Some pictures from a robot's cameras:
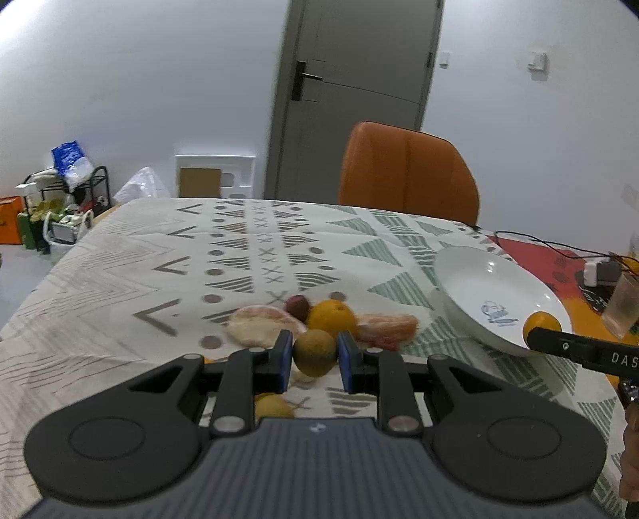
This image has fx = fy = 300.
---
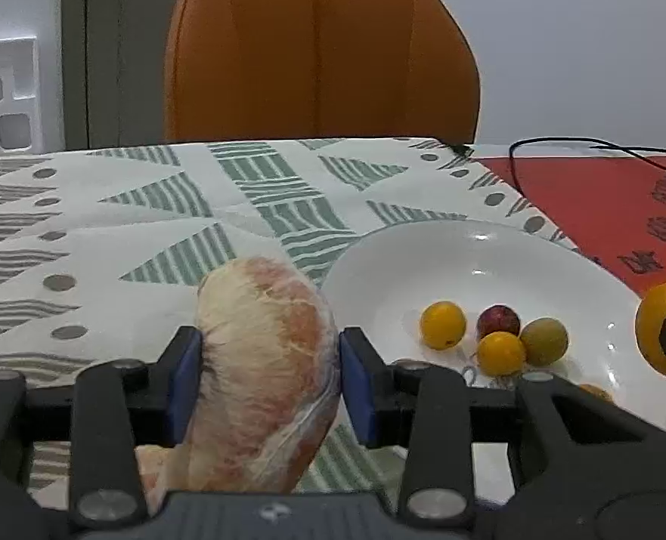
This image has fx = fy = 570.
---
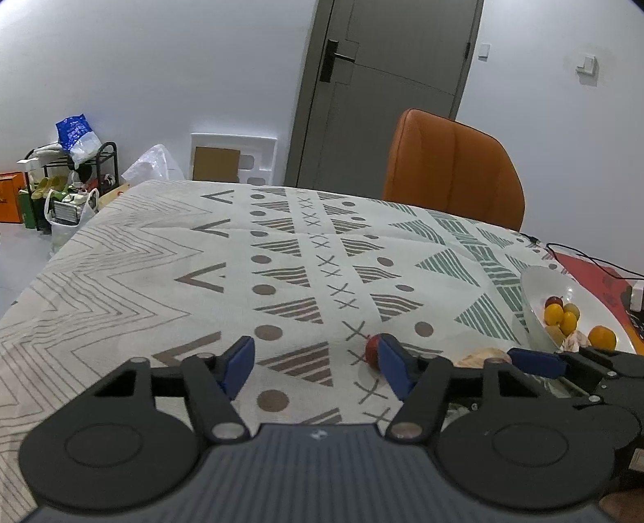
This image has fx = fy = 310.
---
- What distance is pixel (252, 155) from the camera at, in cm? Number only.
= 150.9
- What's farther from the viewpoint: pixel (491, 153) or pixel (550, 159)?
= pixel (550, 159)
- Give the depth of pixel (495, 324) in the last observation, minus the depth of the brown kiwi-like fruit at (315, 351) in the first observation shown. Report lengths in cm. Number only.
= 13.2
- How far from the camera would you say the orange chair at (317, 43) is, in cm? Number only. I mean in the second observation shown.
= 73.7
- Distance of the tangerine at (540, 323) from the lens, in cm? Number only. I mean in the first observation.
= 18.9
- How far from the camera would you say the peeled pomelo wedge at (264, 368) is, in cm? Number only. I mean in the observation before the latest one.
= 12.7
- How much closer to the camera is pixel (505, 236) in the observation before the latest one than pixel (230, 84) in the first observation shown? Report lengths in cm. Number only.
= 98.6
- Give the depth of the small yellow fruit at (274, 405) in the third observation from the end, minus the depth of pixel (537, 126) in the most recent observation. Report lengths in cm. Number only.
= -76.2
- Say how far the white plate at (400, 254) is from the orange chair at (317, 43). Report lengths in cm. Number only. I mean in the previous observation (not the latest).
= 51.8
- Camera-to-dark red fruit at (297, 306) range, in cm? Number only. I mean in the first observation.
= 26.2
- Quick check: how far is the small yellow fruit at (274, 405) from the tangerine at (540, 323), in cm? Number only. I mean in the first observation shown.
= 21.4
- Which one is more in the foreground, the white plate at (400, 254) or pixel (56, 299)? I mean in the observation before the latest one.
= pixel (56, 299)
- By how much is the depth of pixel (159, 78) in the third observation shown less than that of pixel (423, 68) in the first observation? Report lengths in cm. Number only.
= 22.3
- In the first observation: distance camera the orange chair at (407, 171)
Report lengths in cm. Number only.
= 81.2
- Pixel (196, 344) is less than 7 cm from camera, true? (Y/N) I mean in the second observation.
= N.
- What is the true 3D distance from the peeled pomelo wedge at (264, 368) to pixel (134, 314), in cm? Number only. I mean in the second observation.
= 18.1
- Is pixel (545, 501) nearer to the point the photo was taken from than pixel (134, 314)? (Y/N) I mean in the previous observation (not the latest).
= Y.
